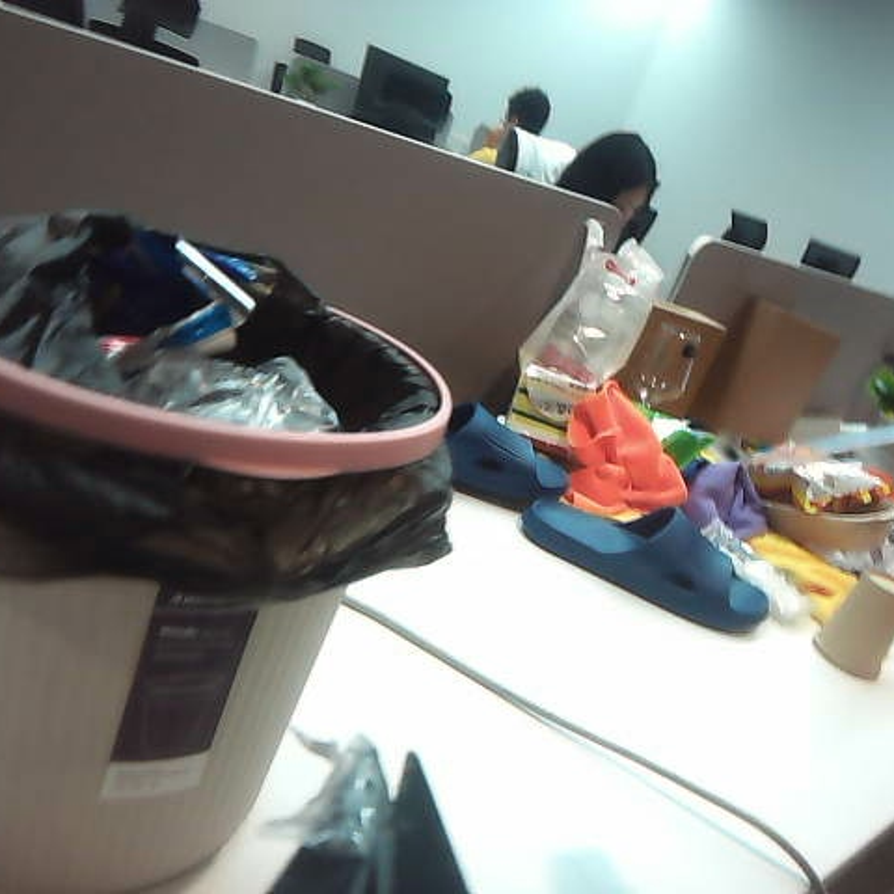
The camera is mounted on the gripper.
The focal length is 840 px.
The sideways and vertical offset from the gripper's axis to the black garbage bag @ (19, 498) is 5.3 in to the left and 2.6 in down.
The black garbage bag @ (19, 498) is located 8.7 in from the end effector's fingertips.
